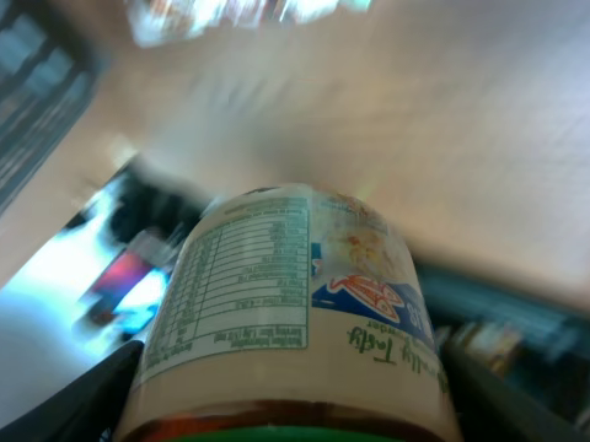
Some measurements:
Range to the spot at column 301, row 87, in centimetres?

About 28.3 cm.

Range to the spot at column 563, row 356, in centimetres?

About 32.1 cm.

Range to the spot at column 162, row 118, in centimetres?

About 50.6 cm.

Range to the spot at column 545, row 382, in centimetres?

About 34.4 cm.

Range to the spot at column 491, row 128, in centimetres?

About 21.3 cm.

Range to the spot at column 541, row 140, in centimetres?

About 20.0 cm.

